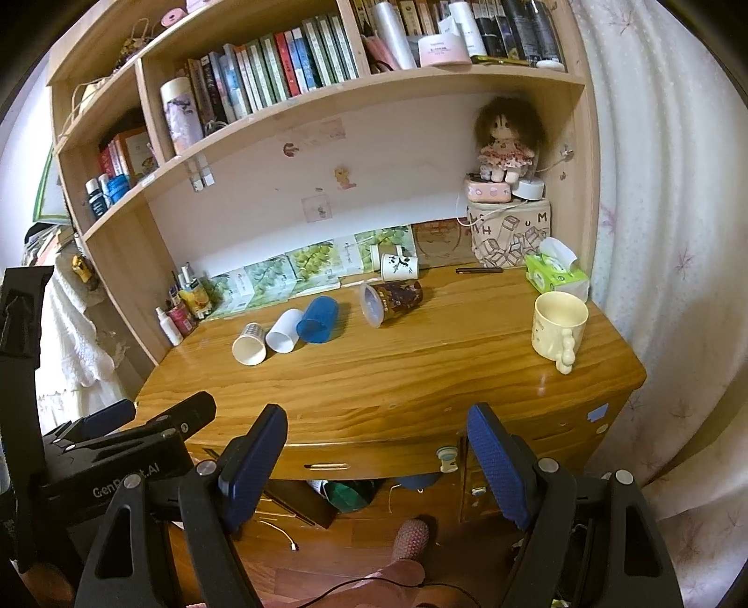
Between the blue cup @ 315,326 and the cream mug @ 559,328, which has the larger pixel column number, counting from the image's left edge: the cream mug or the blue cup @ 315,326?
the cream mug

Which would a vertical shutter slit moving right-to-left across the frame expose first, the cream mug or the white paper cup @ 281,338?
the cream mug

